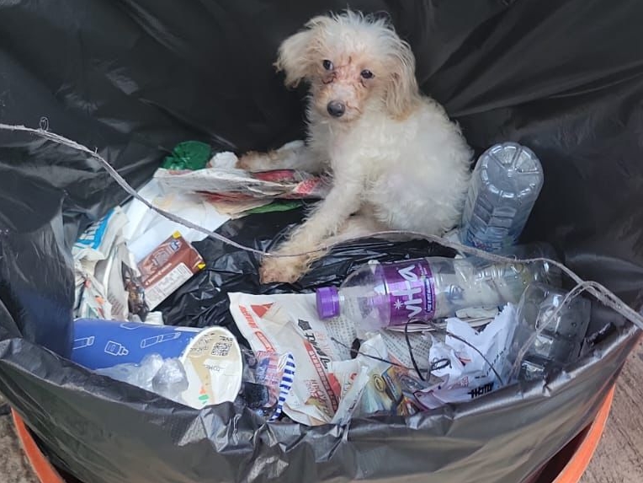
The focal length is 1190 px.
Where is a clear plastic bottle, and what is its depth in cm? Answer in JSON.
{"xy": [426, 291], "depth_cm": 114.9}
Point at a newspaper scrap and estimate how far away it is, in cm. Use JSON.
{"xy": [330, 360], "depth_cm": 112.0}
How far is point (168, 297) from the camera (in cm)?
120.5
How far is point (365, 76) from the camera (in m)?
1.176
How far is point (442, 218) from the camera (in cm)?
123.5
